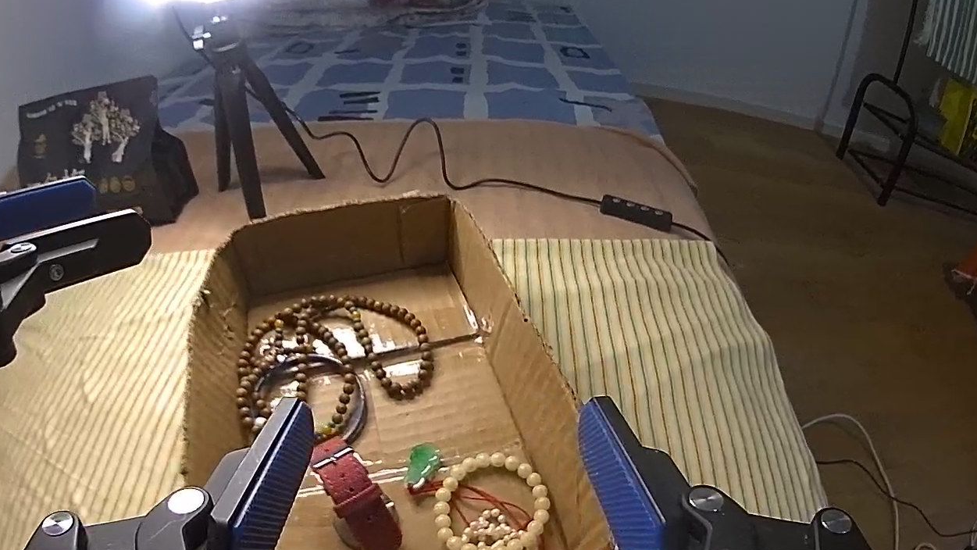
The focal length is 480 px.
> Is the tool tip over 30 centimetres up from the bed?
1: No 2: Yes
1
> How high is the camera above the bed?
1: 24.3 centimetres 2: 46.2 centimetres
1
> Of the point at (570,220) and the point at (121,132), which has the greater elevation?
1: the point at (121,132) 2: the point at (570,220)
1
